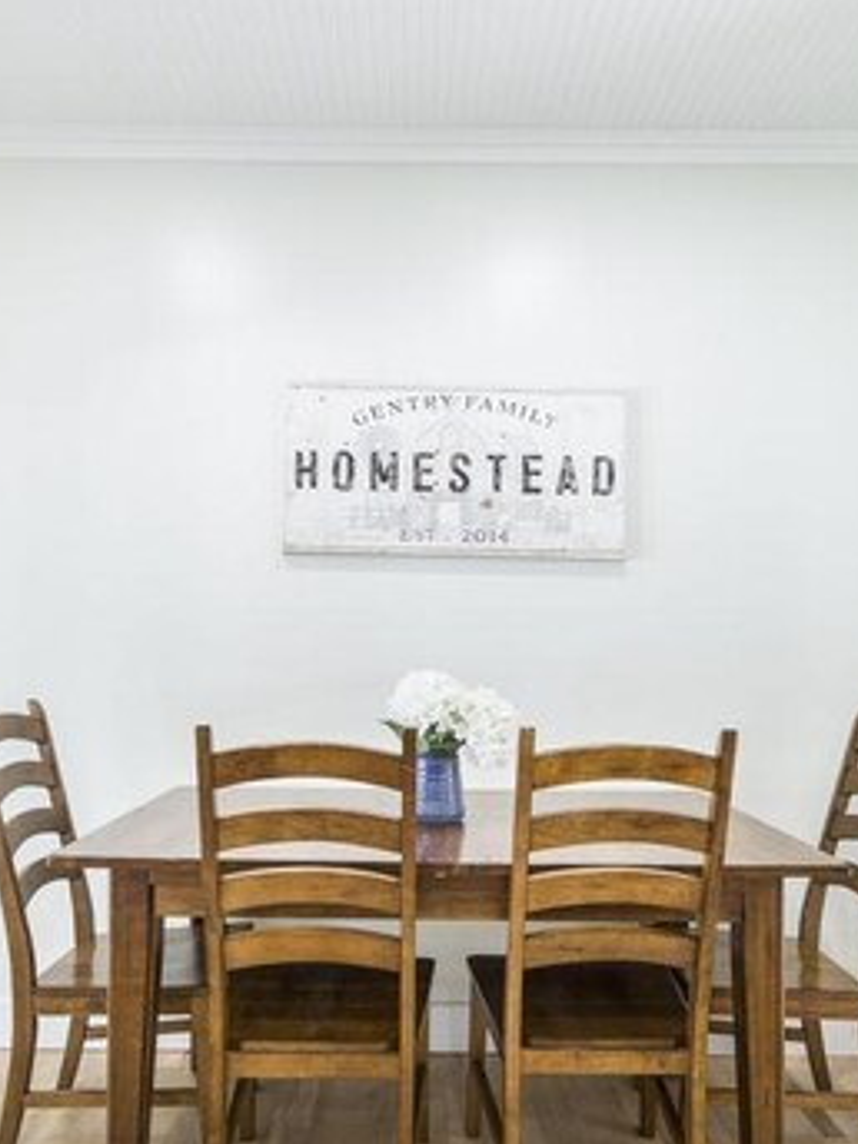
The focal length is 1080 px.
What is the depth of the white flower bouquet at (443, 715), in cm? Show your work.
Endpoints: (388, 696), (514, 741)
True size ~ 30.7 cm
Size in pixels = sqrt((514 - 388)**2 + (741 - 696)**2) = 134 px
Distance from the camera = focal length * true size / size in pixels = 1080 * 30.7 / 134 = 247.4 cm
